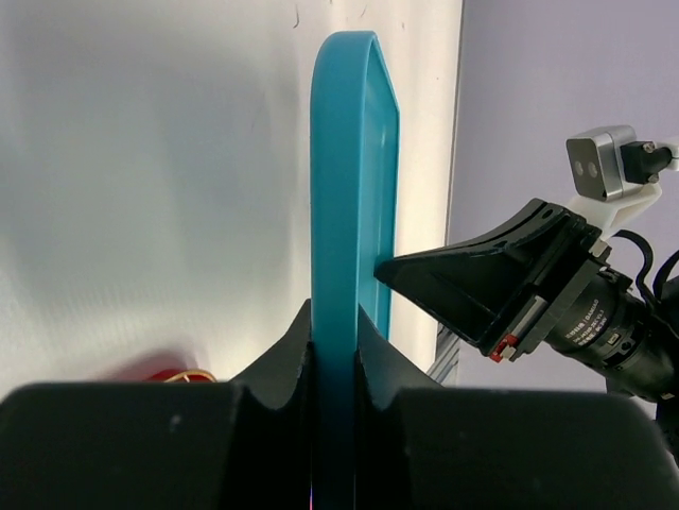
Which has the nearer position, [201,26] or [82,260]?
[82,260]

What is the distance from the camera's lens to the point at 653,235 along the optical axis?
0.543 metres

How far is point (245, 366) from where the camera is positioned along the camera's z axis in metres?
0.321

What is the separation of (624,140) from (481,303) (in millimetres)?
128

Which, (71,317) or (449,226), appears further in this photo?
(449,226)

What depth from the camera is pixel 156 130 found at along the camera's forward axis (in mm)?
218

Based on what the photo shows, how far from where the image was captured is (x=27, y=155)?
0.174 meters

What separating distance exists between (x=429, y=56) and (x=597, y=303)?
321mm

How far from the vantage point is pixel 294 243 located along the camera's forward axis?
33.3cm

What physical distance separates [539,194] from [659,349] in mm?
394

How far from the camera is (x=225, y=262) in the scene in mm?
279

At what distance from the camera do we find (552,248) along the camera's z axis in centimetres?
24.5

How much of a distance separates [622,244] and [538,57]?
278 millimetres

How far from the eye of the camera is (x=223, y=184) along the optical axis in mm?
262

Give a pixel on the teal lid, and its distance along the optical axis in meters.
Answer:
[345,159], 0.086 meters

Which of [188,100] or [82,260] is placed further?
[188,100]

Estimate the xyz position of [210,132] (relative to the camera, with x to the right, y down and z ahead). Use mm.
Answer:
(-77, -74, 245)

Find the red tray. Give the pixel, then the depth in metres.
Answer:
(170, 374), 0.256 metres

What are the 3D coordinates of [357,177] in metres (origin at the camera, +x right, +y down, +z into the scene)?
(0.003, -0.017, 0.087)
